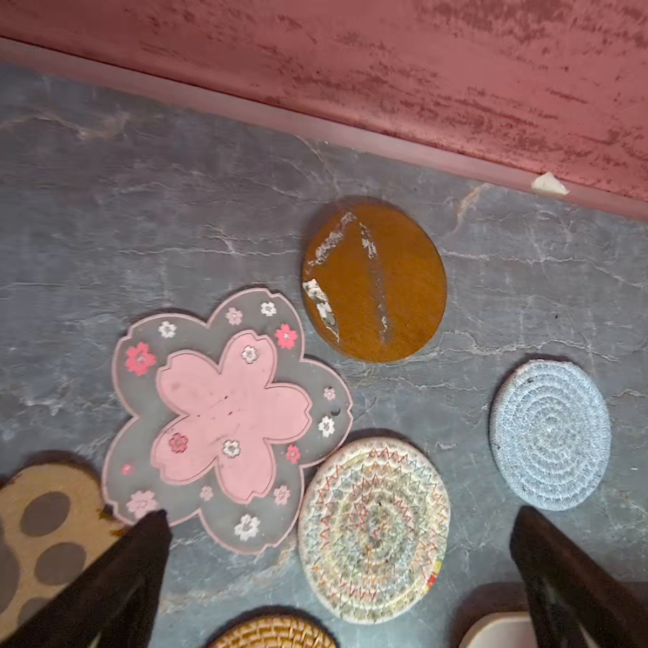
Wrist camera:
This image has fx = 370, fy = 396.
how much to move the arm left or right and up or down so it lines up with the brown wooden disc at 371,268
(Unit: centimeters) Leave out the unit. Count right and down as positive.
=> [+2.5, +0.0]
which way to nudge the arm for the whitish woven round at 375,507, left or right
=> right
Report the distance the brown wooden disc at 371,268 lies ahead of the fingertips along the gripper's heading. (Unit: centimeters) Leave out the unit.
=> 19.3
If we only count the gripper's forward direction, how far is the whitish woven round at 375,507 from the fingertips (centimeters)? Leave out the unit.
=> 10.6
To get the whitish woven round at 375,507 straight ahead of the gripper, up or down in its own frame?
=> down
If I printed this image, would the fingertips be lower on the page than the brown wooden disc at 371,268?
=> yes
